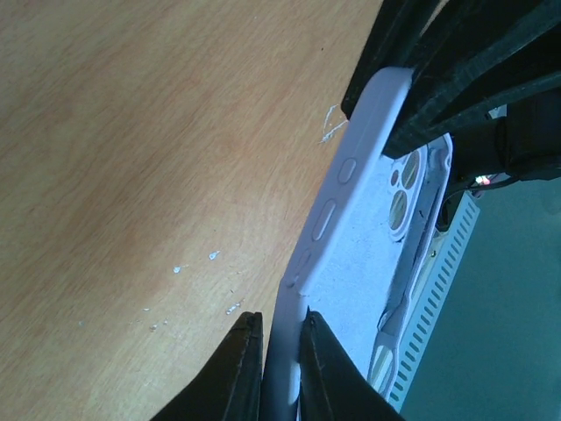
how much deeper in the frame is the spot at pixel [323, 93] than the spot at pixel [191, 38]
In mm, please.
67
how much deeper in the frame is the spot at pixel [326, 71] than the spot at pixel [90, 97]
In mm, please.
109
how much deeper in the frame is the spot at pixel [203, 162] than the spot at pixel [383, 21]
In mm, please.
178
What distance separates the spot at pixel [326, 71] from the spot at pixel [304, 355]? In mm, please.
315
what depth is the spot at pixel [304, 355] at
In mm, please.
77
